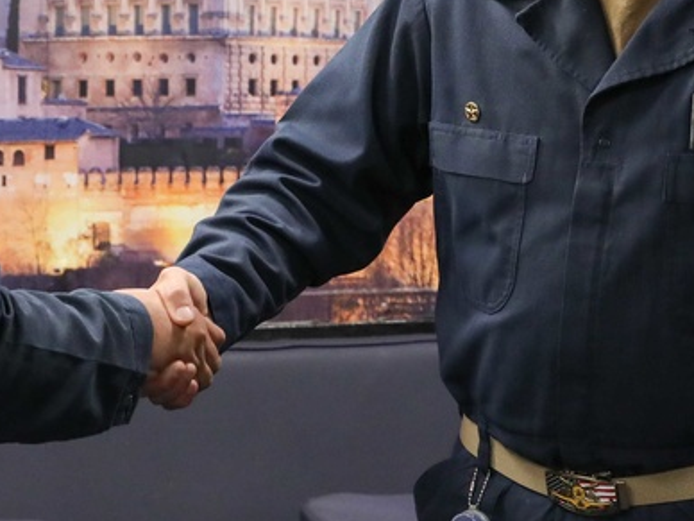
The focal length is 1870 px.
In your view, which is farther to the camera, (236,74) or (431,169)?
(236,74)

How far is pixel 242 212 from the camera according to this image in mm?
2322

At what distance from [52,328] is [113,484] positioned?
1.64m

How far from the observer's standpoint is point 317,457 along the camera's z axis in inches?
139

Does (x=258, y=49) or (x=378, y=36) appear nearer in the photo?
(x=378, y=36)

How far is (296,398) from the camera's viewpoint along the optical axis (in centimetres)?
354

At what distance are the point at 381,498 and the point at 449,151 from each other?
4.32ft

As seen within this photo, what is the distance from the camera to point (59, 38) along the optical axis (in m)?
3.54

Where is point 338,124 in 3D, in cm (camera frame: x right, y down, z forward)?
(-1, -17, 231)

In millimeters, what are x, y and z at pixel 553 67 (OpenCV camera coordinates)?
(230, -215, 2084)

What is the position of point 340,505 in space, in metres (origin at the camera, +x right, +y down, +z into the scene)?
(-0.01, 0.43, 3.28)

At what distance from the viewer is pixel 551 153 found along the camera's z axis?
2067 millimetres

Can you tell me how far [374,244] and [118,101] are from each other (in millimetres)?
1334

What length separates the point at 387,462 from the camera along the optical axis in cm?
358

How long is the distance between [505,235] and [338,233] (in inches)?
12.3

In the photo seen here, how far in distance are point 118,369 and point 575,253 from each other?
0.51 metres

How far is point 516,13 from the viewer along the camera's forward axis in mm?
2134

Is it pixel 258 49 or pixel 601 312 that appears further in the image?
pixel 258 49

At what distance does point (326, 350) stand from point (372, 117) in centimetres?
135

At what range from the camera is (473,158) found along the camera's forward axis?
2133 mm

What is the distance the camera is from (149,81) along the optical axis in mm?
3619
